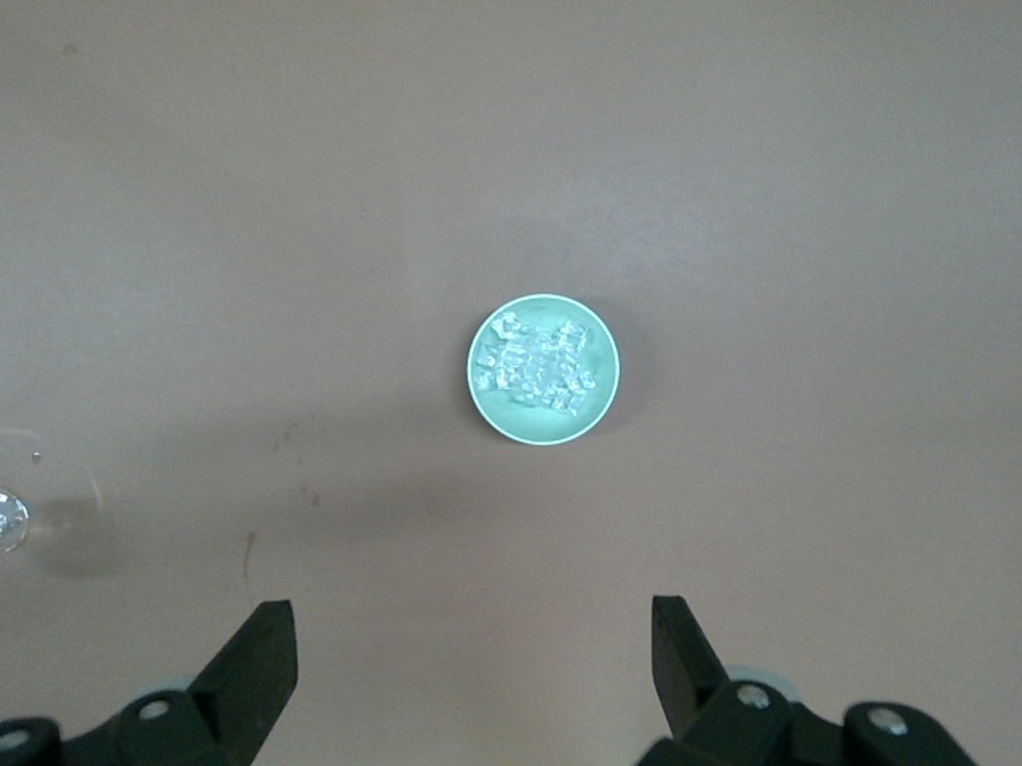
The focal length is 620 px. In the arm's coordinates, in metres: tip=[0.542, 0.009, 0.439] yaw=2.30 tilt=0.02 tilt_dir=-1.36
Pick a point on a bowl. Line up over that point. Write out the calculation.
Bowl: pixel (537, 426)
Where the gripper would land: (508, 402)
Gap right in the picture ≈ 0.027 m
Gap up in the picture ≈ -0.023 m
Picture right, in the arm's axes = (cos(yaw), sin(yaw)) = (cos(2.30), sin(2.30)) = (-0.666, 0.746)
Picture up, in the arm's axes = (-sin(yaw), cos(yaw)) = (-0.746, -0.666)
Move = gap right × picture right + gap up × picture up = 0.027 × (-0.666, 0.746) + (-0.023) × (-0.746, -0.666) = (-0.001, 0.035) m
Target = tip + move = (0.542, 0.009) + (-0.001, 0.035) = (0.541, 0.044) m
Distance to move = √((-0.001)² + 0.035²) = 0.035 m
Lined up before moving (within 0.02 m)? 0.035 ≥ 0.02, so no
